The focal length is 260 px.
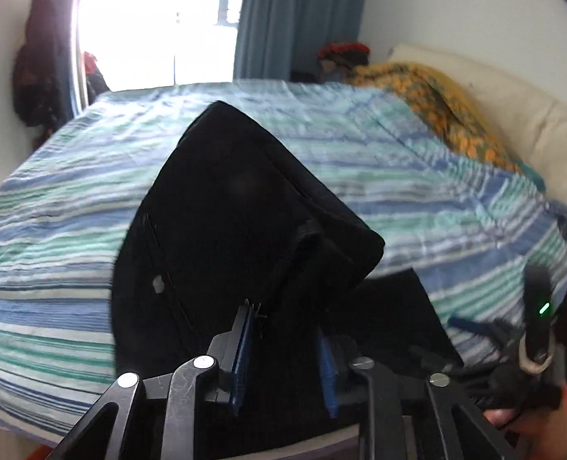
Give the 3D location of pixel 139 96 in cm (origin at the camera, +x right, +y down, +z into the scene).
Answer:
(-86.9, -83.5, 122.2)

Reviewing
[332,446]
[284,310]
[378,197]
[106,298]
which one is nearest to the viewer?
[284,310]

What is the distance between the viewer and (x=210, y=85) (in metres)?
1.418

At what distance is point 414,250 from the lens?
421mm

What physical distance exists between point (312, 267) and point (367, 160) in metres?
0.673

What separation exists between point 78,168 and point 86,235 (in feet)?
1.167

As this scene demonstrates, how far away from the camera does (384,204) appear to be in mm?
531

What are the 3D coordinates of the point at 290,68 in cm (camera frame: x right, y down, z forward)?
(7.2, -150.8, 202.8)

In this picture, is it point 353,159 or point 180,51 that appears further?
point 180,51

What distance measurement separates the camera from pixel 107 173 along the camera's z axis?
0.517 meters

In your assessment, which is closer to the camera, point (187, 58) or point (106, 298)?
point (106, 298)

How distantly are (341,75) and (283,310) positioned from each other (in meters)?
2.564

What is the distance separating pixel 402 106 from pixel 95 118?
144.3 centimetres

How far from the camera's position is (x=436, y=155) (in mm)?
757

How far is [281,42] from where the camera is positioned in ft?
6.074

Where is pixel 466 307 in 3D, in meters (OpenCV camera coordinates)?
(0.296, 0.119, 0.318)

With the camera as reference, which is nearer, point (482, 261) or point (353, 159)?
point (482, 261)

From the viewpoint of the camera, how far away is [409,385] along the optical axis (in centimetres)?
6.7

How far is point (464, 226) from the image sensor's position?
1.643ft

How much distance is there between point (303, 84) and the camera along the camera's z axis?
1.561 m

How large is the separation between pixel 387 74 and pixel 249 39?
141.0 centimetres

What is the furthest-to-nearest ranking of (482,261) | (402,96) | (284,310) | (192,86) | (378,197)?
(192,86) > (402,96) > (378,197) > (482,261) > (284,310)

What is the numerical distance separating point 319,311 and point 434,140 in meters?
0.972
